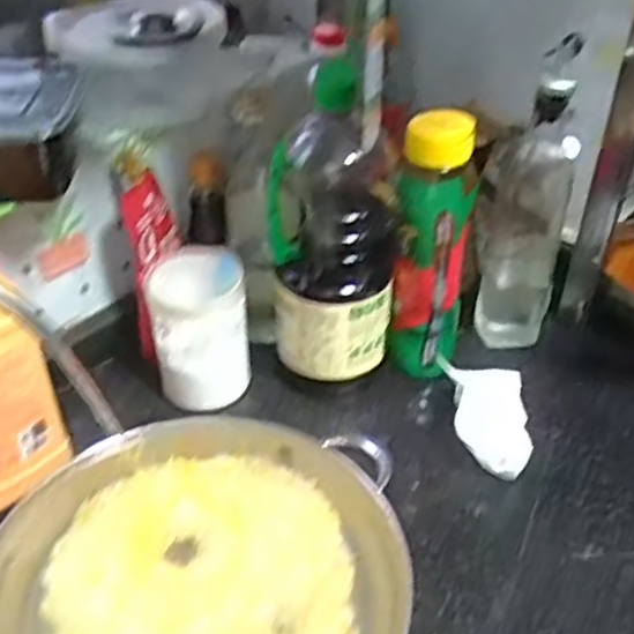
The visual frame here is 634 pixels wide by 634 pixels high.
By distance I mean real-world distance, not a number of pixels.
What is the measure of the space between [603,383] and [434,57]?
1.167 feet

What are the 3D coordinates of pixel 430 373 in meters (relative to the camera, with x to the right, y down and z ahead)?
(0.108, 0.054, 0.741)

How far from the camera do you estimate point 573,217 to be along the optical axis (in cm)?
82.0

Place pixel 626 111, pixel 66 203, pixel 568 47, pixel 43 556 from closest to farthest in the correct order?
pixel 43 556 < pixel 568 47 < pixel 66 203 < pixel 626 111

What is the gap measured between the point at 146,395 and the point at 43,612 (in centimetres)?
24.4

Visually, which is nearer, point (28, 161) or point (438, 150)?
point (28, 161)

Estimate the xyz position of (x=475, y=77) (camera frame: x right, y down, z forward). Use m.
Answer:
(0.155, -0.235, 0.766)

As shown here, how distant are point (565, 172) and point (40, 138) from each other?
433 millimetres

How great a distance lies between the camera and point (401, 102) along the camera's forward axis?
0.841 m

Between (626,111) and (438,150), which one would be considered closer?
(438,150)

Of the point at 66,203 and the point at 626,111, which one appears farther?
the point at 626,111

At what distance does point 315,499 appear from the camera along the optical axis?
0.572 meters

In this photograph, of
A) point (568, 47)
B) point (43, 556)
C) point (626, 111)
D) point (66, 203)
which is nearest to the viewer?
point (43, 556)

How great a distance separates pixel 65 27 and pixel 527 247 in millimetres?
468

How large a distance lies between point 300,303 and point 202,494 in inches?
7.29

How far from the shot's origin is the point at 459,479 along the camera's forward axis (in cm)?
64.9

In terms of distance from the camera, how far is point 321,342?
686mm

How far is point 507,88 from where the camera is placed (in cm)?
76.3

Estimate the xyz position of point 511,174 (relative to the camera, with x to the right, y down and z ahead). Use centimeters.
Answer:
(17.9, -13.1, 71.8)

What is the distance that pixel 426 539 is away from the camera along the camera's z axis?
59.4 cm

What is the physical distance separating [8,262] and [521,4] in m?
0.479

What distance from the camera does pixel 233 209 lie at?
749 millimetres

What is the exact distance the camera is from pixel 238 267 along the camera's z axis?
0.675 metres
